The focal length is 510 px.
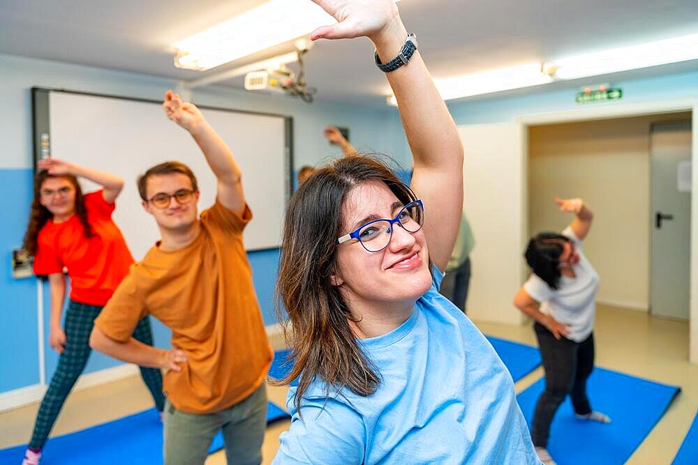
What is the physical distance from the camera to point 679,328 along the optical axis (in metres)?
5.39

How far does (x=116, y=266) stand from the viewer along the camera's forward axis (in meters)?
3.21

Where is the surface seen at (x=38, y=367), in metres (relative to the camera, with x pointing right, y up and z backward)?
(-2.36, -1.03, -3.91)

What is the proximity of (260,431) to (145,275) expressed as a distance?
2.51 feet

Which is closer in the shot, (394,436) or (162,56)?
(394,436)

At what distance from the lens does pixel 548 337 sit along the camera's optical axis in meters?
2.82

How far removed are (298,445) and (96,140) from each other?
3955 mm

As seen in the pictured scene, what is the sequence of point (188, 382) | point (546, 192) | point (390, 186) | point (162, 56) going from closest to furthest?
1. point (390, 186)
2. point (188, 382)
3. point (162, 56)
4. point (546, 192)

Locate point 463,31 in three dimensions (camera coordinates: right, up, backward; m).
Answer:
(0.71, 1.26, -3.20)

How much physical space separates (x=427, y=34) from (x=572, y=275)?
172cm

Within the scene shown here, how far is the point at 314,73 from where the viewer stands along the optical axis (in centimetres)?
436

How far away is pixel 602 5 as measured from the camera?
277 cm

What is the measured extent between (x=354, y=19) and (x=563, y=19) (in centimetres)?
263

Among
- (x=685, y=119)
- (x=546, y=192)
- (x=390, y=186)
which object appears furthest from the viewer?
(x=546, y=192)

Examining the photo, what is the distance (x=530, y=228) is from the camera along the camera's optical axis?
703 cm

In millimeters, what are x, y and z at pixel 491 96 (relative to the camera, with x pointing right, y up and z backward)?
(1547, 1483, -5602)

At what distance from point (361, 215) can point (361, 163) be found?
13 centimetres

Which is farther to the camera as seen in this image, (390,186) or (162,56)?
(162,56)

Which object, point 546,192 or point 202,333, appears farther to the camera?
point 546,192

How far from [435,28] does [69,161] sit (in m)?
2.89

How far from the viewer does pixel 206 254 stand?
6.55 feet

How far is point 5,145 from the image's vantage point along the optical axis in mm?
3717

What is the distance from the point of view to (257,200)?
5.27m
